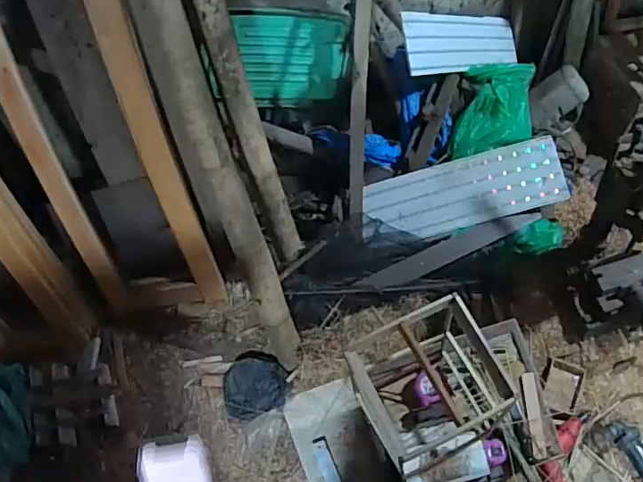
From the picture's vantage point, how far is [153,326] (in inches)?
86.61

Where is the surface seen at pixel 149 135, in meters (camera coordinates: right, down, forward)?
(-0.458, -0.281, 1.390)

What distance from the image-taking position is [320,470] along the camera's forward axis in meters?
1.42

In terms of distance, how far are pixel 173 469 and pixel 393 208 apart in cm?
131.1

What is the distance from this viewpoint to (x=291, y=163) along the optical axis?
1943 millimetres

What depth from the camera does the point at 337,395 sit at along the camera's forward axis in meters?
1.55

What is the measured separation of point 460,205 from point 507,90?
419 millimetres

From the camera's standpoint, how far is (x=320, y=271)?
1622mm

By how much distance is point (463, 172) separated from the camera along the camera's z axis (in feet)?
5.47

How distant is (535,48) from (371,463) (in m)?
1.61

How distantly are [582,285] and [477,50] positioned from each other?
86.8 centimetres

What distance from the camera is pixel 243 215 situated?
52.21 inches

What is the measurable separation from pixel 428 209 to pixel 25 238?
1254mm

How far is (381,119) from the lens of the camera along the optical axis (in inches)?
69.56

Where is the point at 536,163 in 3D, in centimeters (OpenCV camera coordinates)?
(67.6, -25.3, 163.7)

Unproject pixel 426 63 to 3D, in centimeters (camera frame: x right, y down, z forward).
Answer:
(30.1, -52.8, 154.1)

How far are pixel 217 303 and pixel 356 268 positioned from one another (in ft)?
1.58

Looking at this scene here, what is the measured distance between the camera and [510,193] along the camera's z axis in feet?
5.27
